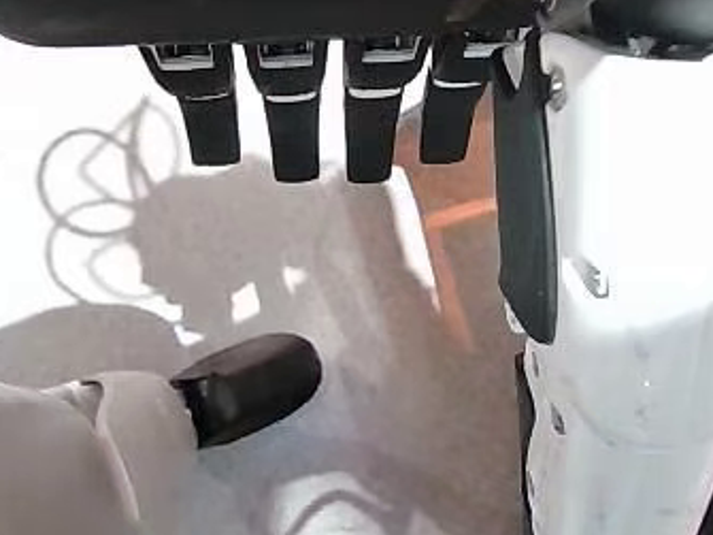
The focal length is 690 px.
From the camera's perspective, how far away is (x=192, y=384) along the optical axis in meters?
0.475

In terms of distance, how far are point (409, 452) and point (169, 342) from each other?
0.204 m

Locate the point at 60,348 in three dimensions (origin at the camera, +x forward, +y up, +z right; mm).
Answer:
(501, -59, -218)

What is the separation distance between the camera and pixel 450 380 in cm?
56.2

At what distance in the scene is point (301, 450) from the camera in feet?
1.731

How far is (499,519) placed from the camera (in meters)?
0.551

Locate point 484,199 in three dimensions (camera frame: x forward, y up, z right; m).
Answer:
(0.595, 0.060, 0.110)

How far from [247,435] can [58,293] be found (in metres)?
0.177

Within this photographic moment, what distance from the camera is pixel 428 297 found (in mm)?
570

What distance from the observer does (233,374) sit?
0.490m

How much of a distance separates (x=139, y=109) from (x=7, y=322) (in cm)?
19.1

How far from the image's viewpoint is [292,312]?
21.41 inches

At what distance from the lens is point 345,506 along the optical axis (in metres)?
0.528

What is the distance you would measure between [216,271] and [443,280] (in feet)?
0.615

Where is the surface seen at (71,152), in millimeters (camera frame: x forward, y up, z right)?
(524, 90, -224)

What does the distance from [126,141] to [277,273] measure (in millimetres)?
160

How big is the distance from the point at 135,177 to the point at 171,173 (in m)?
0.028

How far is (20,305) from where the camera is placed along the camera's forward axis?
49.9 cm
